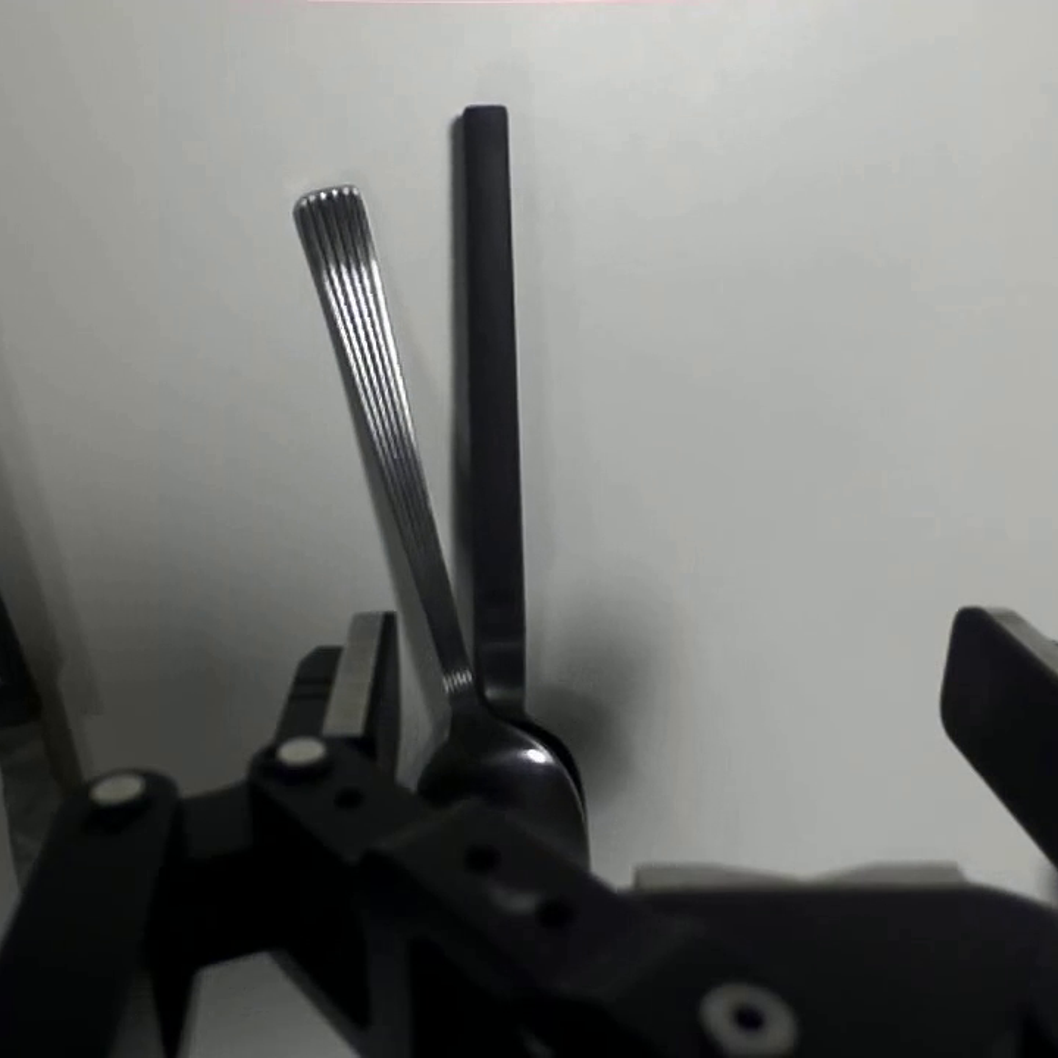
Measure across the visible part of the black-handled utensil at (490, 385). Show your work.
Real size ~ 13.7 cm
Edges: (461, 117), (529, 732)
Size in the image = sqrt((529 - 461)**2 + (732 - 117)**2) = 619 px
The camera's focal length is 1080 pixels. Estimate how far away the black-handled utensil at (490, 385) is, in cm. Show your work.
Depth = focal length * real size / size in the image = 1080 * 13.7 / 619 = 23.9 cm
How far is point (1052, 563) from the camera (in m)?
0.268
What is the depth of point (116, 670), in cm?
24.2
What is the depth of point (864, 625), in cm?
26.5
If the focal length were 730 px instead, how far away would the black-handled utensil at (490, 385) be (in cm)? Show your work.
Depth = focal length * real size / size in the image = 730 * 13.7 / 619 = 16.2 cm
